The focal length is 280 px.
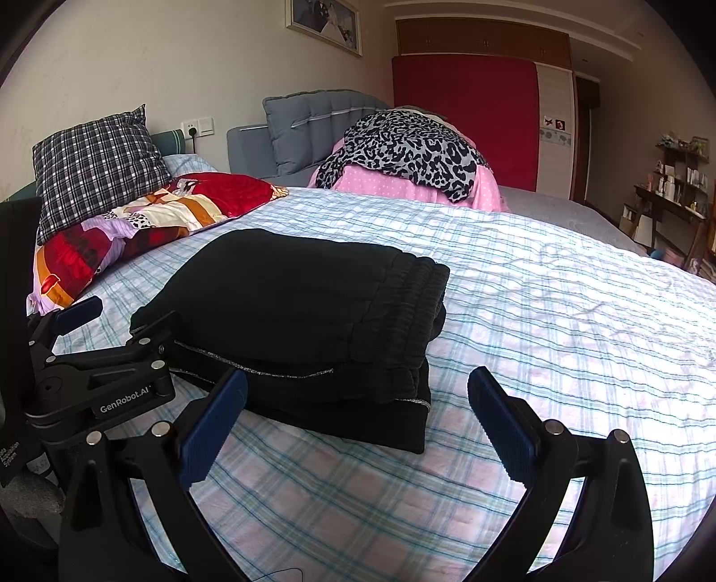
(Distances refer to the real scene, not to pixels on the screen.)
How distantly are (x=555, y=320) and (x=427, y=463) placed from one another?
241 millimetres

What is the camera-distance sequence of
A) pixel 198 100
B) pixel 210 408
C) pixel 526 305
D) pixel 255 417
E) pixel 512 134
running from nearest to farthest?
pixel 210 408 → pixel 255 417 → pixel 526 305 → pixel 198 100 → pixel 512 134

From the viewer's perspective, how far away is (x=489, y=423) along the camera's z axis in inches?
3.30

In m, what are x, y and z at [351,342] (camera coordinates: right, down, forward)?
(-0.002, 0.031, 0.170)

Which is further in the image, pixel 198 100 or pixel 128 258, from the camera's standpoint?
pixel 198 100

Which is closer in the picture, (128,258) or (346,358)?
(346,358)

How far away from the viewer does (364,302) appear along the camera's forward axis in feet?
0.63

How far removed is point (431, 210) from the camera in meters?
0.56

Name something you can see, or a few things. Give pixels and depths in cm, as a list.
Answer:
- pants (304,308): 19.3 cm

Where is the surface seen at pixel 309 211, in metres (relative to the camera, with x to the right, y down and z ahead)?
(-0.102, -0.182, 0.596)

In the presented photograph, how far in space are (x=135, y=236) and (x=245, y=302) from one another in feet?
1.31

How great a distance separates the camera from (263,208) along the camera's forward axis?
63.0 cm

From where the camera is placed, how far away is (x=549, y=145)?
8.395 feet

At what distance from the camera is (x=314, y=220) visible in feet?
1.85

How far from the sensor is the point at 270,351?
0.17 meters

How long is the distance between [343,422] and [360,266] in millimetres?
121

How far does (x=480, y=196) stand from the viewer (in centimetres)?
85.0

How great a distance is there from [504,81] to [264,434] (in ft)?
12.52
